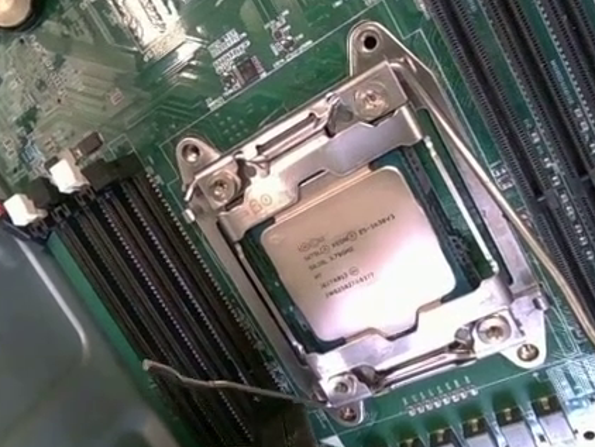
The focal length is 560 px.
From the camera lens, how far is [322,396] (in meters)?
0.174

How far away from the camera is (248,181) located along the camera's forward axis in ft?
0.511

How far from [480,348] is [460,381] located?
1.6cm

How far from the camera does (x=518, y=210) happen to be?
0.148m

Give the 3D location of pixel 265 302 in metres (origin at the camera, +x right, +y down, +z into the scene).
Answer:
(-0.010, 0.024, 0.167)

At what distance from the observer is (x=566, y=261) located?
148 millimetres

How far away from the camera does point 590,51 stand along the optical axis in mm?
135

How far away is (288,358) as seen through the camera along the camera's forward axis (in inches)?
6.81

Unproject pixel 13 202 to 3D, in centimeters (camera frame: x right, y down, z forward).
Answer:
(-8.3, -0.7, 15.6)

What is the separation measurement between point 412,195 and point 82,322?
11.5 centimetres

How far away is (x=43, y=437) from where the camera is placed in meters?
0.147

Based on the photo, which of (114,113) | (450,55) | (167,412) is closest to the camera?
(450,55)

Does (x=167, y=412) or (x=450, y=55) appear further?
(x=167, y=412)

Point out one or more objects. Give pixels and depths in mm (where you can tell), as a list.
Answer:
- motherboard (117, 59): 158 mm
- cpu (375, 253): 152 mm
- thin wire lever (161, 368)

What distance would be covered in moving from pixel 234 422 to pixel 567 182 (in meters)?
0.123

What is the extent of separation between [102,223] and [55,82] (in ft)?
0.145

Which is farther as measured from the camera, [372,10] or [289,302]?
[289,302]

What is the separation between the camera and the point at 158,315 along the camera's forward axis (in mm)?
174
